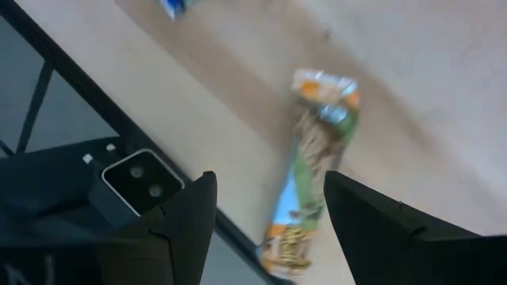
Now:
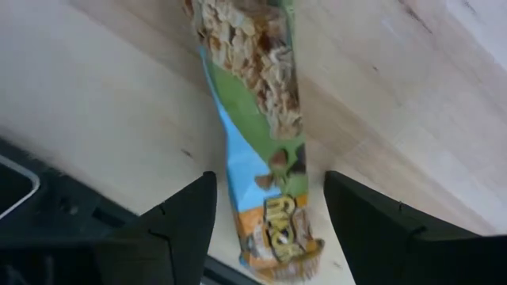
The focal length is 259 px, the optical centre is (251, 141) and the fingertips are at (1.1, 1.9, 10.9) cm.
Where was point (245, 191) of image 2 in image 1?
[280, 214]
